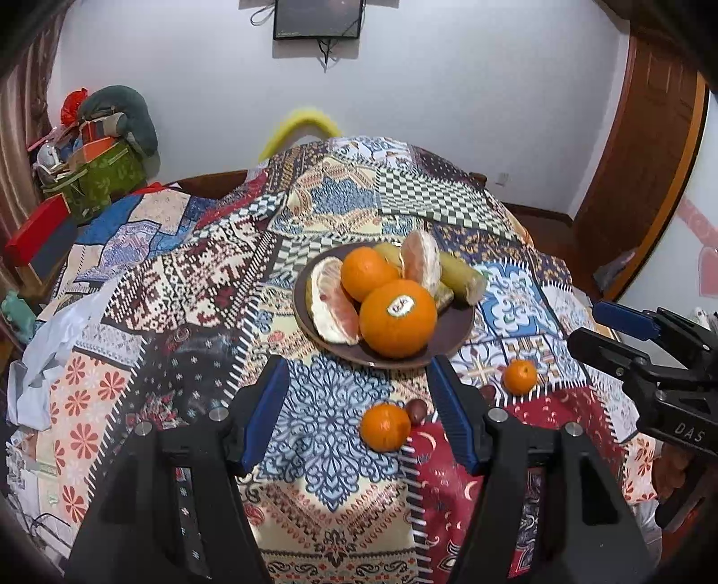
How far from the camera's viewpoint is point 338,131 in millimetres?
1275

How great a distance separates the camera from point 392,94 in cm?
115.0

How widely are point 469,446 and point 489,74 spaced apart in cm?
171.9

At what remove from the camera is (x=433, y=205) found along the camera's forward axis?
1.646 ft

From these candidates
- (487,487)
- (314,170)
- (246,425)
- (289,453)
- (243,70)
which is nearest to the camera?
(487,487)

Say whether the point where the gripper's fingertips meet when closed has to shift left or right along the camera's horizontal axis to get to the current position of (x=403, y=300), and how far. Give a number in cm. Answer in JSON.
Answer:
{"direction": "right", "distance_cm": 3.3}

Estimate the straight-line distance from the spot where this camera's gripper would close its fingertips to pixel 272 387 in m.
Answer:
0.049

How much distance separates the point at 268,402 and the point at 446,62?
160.1 cm

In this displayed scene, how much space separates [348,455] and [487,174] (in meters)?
1.839

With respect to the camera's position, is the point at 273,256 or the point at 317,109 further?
the point at 317,109

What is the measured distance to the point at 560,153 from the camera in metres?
1.416

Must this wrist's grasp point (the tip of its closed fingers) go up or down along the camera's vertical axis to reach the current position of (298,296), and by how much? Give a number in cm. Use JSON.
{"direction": "up", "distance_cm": 2.8}

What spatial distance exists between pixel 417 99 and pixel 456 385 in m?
1.526

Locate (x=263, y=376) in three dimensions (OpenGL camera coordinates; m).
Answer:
(-0.037, -0.033, -0.097)

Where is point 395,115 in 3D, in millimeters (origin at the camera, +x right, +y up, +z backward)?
(186, 921, -1245)

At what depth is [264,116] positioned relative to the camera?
1.147 meters

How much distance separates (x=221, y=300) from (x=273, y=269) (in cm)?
8.2

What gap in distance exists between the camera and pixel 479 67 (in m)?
1.023

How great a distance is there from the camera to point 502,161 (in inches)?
58.35

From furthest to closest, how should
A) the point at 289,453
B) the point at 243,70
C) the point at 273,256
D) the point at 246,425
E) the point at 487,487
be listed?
the point at 243,70 → the point at 273,256 → the point at 289,453 → the point at 246,425 → the point at 487,487

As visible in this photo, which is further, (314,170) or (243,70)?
(243,70)

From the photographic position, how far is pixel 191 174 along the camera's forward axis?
1280 mm

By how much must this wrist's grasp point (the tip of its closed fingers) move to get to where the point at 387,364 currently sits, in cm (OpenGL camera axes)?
(2.3, -2.7, -9.0)

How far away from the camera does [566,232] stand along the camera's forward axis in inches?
69.61

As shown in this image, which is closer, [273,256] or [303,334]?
[303,334]

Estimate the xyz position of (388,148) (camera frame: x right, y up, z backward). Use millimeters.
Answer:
(69, 337, -600)

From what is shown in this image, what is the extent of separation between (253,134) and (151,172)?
69.5 centimetres
